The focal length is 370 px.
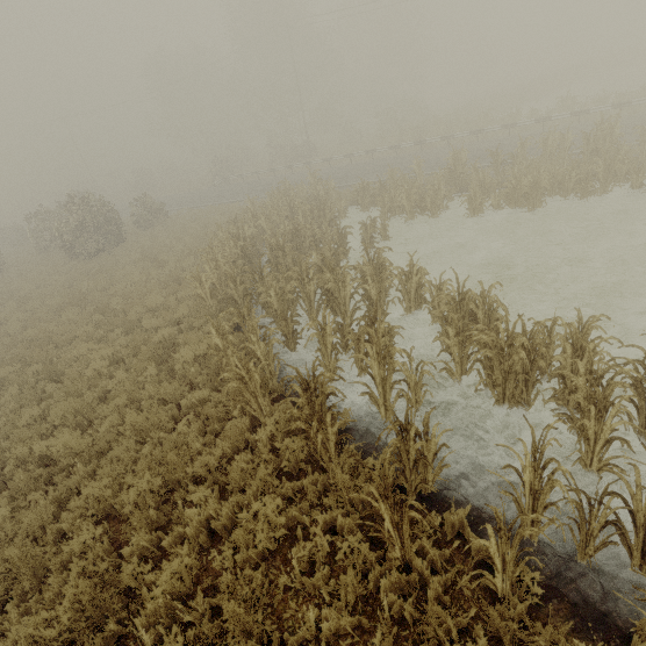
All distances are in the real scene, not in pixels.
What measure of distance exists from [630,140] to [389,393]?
1907 centimetres

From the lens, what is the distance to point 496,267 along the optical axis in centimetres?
1151

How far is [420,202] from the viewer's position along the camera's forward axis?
15.8 metres

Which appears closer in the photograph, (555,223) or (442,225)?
(555,223)

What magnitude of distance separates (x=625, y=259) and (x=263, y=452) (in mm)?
10954

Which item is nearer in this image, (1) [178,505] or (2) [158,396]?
(1) [178,505]

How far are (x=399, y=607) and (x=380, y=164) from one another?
26.3 metres

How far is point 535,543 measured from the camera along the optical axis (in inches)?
180

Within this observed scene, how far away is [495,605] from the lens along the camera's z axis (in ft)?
13.6

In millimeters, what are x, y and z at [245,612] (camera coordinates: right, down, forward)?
(-863, 3255, 4419)

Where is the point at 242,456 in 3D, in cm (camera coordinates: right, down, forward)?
(-135, 223, 647)

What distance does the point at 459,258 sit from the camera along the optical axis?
41.7 ft

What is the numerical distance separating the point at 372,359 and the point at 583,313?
593 cm

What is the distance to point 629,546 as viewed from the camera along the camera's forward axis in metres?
4.09

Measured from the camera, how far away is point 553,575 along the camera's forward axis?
4.27 metres

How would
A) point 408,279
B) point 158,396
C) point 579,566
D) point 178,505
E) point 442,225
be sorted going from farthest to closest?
point 442,225 → point 408,279 → point 158,396 → point 178,505 → point 579,566

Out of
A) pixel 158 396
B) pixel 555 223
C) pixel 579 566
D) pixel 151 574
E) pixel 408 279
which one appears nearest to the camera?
pixel 579 566

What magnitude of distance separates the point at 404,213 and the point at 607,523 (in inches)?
543

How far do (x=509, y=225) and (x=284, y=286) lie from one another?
9.38 metres

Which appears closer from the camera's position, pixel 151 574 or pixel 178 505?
pixel 151 574

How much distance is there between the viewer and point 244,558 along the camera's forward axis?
5.20m

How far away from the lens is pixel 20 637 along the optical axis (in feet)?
16.3

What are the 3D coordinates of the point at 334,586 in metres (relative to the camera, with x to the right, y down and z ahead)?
(0.14, 3.21, 4.75)
